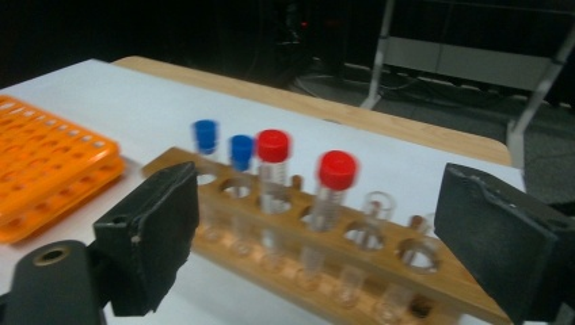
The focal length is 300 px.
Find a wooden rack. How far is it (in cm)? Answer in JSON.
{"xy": [452, 295], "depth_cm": 14.4}
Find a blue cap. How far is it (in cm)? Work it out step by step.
Location: (240, 141)
Endpoints: (242, 136), (242, 171)
Span in pixels = 171 - 136 = 35 px
Real span ≈ 2.2 cm
Distance = focal length × real span / span in pixels = 300 × 2.2 / 35 = 18.9 cm
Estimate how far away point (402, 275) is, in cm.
15.4
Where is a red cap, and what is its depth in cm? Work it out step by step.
Location: (338, 165)
Endpoints: (337, 150), (337, 190)
Span in pixels = 190 - 150 = 40 px
Real span ≈ 2.1 cm
Distance = focal length × real span / span in pixels = 300 × 2.1 / 40 = 15.8 cm
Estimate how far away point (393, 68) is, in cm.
207.9
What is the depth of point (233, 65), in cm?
167.1
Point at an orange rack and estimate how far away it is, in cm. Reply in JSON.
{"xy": [60, 161], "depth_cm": 28.6}
